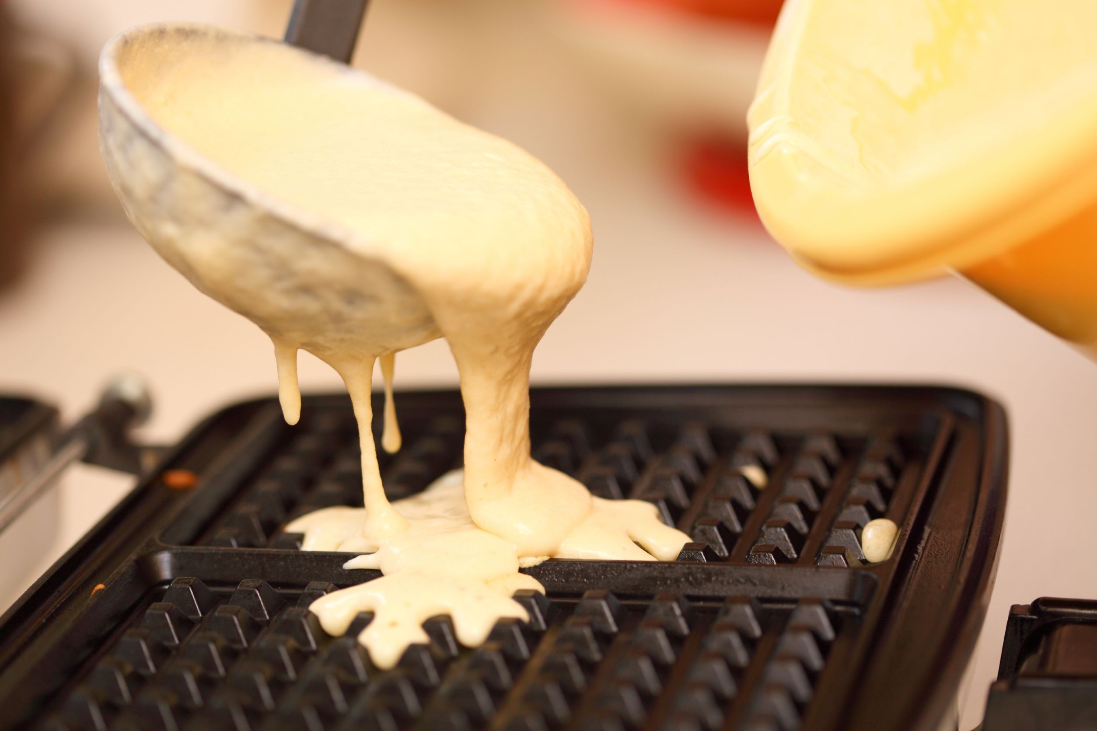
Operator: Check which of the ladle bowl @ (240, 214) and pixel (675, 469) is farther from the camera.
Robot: pixel (675, 469)
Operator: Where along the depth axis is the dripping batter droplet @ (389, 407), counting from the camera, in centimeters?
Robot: 39.6 cm
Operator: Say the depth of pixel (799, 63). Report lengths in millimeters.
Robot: 367 mm
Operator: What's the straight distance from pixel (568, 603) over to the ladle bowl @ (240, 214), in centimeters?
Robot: 9.9 cm
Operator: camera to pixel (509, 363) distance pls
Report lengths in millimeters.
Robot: 361 mm
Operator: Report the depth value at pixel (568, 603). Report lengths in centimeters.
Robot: 36.0 cm
